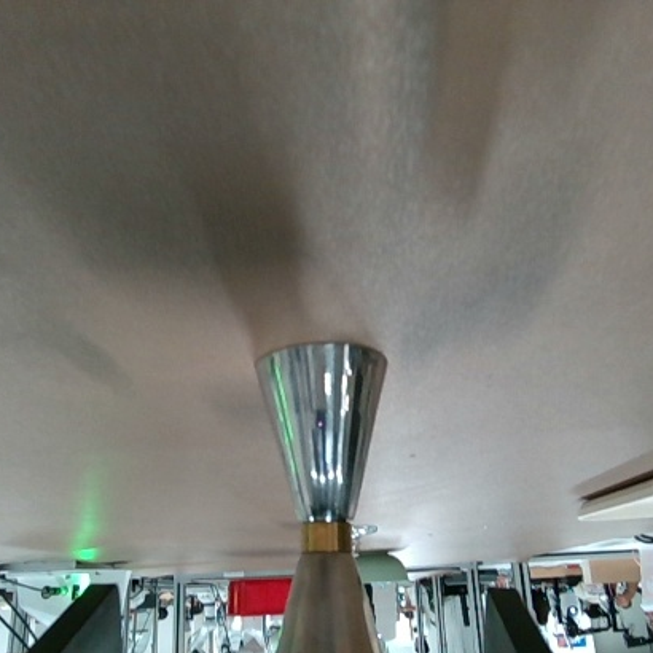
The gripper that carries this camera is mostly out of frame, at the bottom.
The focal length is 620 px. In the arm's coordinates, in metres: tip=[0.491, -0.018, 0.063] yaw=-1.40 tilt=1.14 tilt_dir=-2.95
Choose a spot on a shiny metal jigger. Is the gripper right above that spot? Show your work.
Shiny metal jigger: at (324, 462)
Where the gripper would land: (299, 564)
Gap right in the image: about 0.008 m
Gap up in the image: about 0.005 m
Image right, in the arm's axes = (cos(yaw), sin(yaw)) = (cos(-1.40), sin(-1.40)) = (0.170, -0.985)
Image up, in the arm's axes = (-sin(yaw), cos(yaw)) = (0.985, 0.170)
Move = gap right * image right + gap up * image up = 0.008 * (0.170, -0.985) + 0.005 * (0.985, 0.170) = (0.006, -0.007) m
New position = tip + move = (0.491, -0.018) + (0.006, -0.007) = (0.497, -0.025) m
Length of the move = sqrt(0.006^2 + (-0.007)^2) = 0.009 m
Lined up (within 0.02 m)? 0.009 < 0.02, so yes
